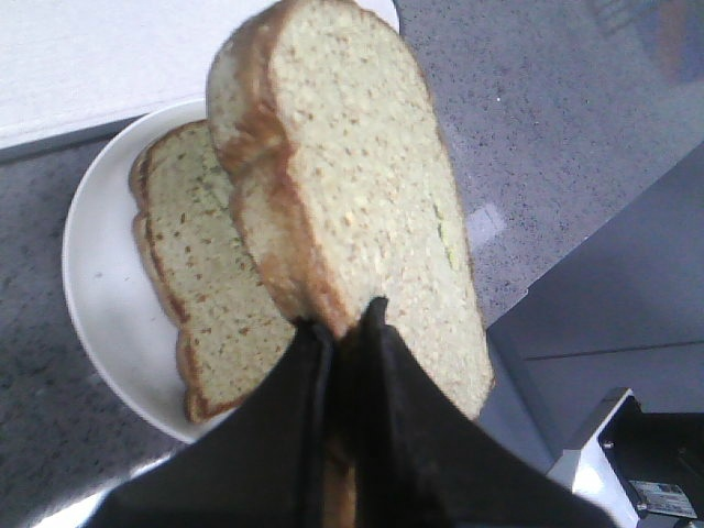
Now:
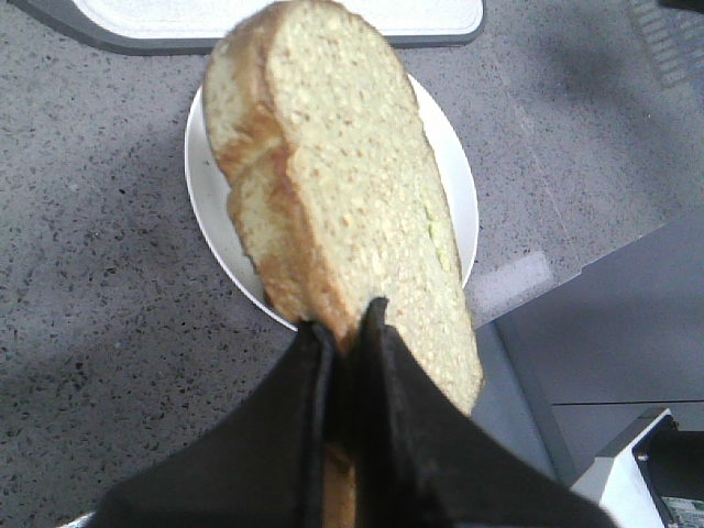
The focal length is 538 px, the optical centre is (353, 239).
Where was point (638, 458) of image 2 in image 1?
[604, 446]
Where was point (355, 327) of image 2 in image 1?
moved
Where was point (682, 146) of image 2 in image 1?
[624, 128]
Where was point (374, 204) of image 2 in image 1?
moved
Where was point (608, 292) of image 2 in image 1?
hidden
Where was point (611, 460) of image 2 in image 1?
[578, 452]
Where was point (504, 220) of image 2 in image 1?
hidden
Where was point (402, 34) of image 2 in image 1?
hidden
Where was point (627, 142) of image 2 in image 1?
[567, 137]
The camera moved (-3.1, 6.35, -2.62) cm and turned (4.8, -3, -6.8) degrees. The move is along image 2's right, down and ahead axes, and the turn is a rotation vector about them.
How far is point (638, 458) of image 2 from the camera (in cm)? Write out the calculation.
In image 1: (604, 446)
Lens distortion: small
Corrected for the turn = (604, 446) rotated by (-4.8, 3, 6.8) degrees = (619, 538)
Shift in y = 538 - 458 = 80 px
Pixels from centre = 538 - 239 = 299 px
Depth = (focal length * move down - pixels from centre * move ahead) / shift = (538 * 6.35 - 299 * (-2.62)) / 80 = (3416.3 - (-783.38)) / 80 = 4199.68 / 80 = 52.5 cm
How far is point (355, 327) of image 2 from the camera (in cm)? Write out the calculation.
In image 1: it moved, so can't triangulate
Depth by eye: about 11.7 cm
